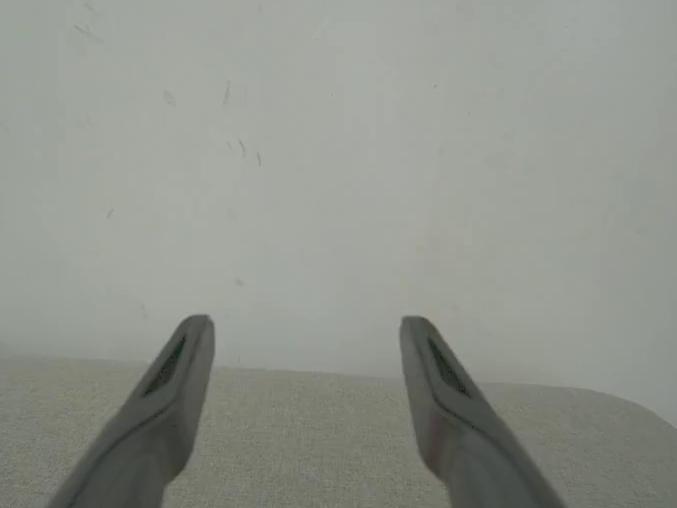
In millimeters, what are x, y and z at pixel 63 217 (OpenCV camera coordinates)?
(-337, -45, 595)

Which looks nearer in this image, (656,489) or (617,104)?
(656,489)

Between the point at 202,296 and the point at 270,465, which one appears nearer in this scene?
the point at 270,465

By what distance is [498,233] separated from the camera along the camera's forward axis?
23.15 inches

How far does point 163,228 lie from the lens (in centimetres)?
59.6

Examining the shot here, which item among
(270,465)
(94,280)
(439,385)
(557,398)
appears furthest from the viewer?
(94,280)

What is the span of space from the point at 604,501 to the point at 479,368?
0.973 ft

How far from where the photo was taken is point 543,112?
0.554m

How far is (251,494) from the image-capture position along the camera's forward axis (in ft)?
0.985

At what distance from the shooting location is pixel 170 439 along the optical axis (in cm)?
7.9

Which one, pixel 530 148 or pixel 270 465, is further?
pixel 530 148

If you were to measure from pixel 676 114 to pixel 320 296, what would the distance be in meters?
0.435

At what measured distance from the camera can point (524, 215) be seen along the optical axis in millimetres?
582

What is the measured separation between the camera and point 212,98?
1.819 ft

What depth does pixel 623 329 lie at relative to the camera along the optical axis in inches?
24.24

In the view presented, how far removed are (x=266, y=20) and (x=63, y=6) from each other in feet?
0.713

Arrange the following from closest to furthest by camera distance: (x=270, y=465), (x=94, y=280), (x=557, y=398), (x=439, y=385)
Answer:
1. (x=439, y=385)
2. (x=270, y=465)
3. (x=557, y=398)
4. (x=94, y=280)

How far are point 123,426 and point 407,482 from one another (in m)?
0.295

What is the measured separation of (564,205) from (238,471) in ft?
1.510

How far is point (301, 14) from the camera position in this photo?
531mm

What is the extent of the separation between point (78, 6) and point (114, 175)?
0.577 ft

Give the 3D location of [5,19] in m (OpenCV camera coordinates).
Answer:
(-0.360, -0.254, 0.536)

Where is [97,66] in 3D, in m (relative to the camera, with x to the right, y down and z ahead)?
(-0.264, -0.205, 0.548)
